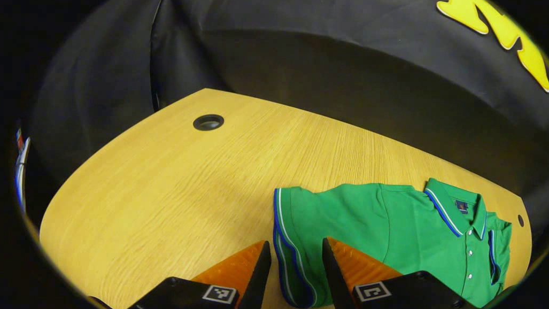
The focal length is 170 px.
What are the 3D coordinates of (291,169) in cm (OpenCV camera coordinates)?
(2.0, 2.0, 19.7)

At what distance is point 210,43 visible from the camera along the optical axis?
261 millimetres

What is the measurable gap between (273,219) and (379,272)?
0.346 ft

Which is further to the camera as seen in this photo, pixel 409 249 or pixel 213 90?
pixel 213 90

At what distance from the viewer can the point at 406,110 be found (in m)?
0.216

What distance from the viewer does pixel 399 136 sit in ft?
0.827

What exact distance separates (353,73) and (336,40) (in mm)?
67

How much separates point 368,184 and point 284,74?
0.237 meters

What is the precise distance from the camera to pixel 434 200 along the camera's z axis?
153mm

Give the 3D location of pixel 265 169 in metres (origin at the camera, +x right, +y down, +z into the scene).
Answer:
(-0.011, 0.019, 0.195)

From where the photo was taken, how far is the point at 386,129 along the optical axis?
259 mm

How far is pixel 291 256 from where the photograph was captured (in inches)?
4.64

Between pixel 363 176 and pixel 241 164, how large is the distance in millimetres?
152

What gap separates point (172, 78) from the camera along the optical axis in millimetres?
353

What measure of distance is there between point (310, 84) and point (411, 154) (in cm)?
23.6

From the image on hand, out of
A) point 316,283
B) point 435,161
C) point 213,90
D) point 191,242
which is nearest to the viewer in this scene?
point 316,283

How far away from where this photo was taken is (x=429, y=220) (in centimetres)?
13.1

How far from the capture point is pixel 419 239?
0.371 feet

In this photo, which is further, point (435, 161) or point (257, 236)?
point (435, 161)

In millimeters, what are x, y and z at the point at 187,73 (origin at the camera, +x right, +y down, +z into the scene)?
(-221, -225, 341)

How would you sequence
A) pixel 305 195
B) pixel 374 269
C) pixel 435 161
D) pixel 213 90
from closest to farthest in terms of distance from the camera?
pixel 374 269
pixel 305 195
pixel 435 161
pixel 213 90

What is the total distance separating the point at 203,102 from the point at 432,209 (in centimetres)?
44.9

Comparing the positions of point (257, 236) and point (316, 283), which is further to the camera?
point (257, 236)
